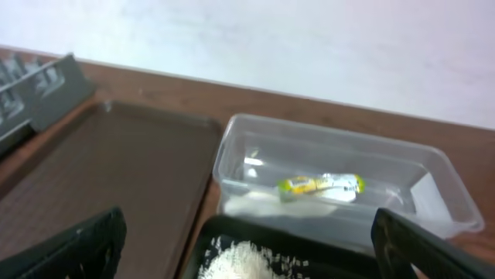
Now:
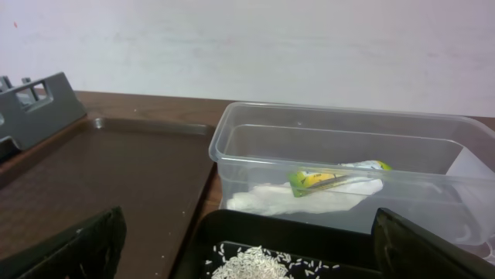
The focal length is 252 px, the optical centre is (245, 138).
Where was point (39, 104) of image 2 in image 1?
[52, 87]
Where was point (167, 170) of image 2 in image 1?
[173, 163]
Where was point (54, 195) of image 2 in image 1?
[77, 182]
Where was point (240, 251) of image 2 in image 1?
[233, 244]
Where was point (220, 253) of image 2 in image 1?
[217, 245]
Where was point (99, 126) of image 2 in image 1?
[108, 110]
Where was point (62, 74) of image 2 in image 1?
[71, 55]
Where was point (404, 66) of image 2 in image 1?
[401, 72]
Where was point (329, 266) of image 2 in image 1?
[300, 262]
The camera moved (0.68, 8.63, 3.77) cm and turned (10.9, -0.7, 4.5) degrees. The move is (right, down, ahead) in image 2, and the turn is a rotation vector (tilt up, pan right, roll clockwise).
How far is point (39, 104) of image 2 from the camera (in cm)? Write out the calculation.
In image 1: (52, 87)
Lens distortion: small
With the camera's turn undone = (52, 87) rotated by (-10.9, 0.7, -4.5) degrees = (58, 151)
Parallax in y = 151 - 104 = 47 px
Pixels from centre = 151 - 138 = 13 px
Depth = (focal length · move down - pixels from centre · move ahead) / parallax = (252 · 8.63 - 13 · 3.77) / 47 = (2174.76 - 49.01) / 47 = 2125.75 / 47 = 45.2 cm
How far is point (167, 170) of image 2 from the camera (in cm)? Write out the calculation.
In image 1: (173, 163)
Lens distortion: small
With the camera's turn undone = (173, 163) rotated by (-10.9, 0.7, -4.5) degrees = (178, 219)
Parallax in y = 219 - 170 = 49 px
Pixels from centre = 219 - 138 = 81 px
Depth = (focal length · move down - pixels from centre · move ahead) / parallax = (252 · 8.63 - 81 · 3.77) / 49 = (2174.76 - 305.37) / 49 = 1869.39 / 49 = 38.2 cm
